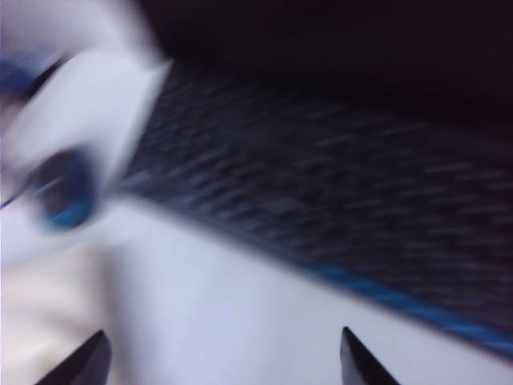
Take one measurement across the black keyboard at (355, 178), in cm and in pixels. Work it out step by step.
Real span ≈ 13.2 cm
Edge pixels: (316, 273), (385, 109)
Apparent span = √((385 − 316)² + (273 − 109)²) = 178 px
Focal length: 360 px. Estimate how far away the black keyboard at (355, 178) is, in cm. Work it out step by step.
Depth = focal length × real span / apparent span = 360 × 13.2 / 178 = 26.7 cm
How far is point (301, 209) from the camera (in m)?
0.280
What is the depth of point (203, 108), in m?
0.330
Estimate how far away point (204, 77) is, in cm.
33.7
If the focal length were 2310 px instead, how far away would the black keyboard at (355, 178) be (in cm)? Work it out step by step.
Depth = focal length × real span / apparent span = 2310 × 13.2 / 178 = 171.3 cm
